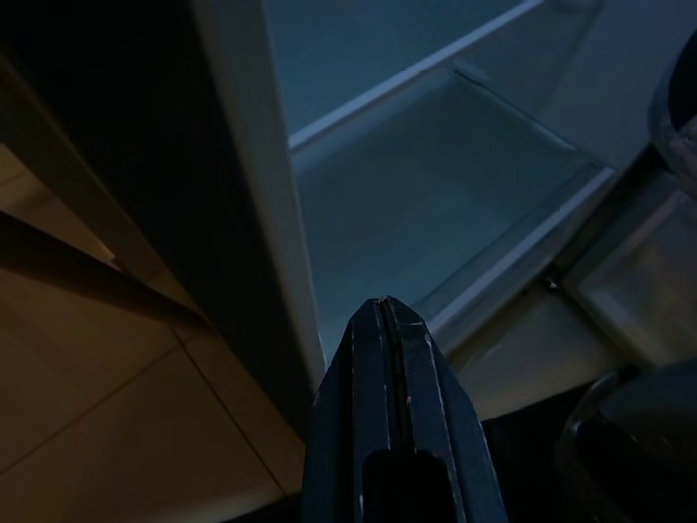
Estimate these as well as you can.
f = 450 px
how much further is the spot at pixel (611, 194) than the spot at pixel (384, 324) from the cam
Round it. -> By about 51cm.
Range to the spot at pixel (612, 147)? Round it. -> Estimated at 56cm.
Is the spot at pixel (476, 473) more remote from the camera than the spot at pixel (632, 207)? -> No.
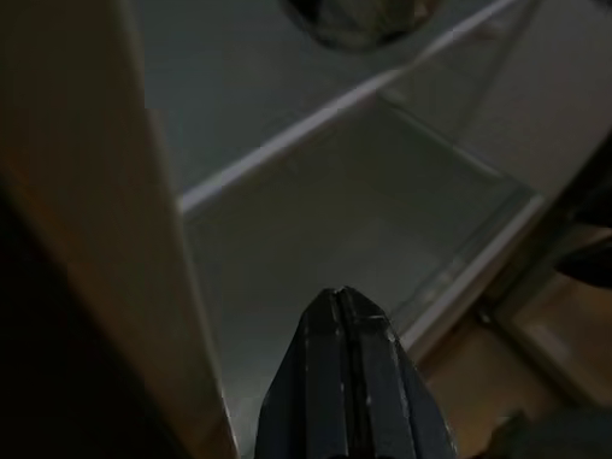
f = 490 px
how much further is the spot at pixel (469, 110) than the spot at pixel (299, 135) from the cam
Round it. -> By about 29cm.
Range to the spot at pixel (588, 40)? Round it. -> Estimated at 45cm.
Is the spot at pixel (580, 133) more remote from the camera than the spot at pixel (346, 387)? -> Yes.
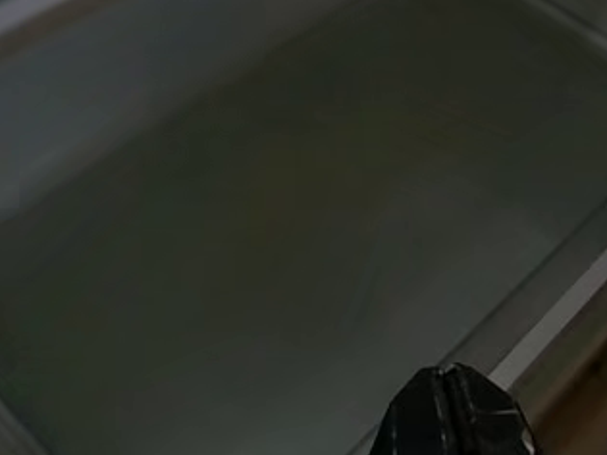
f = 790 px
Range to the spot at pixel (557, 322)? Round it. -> Estimated at 41cm.
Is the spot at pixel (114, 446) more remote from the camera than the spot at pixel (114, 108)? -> No.
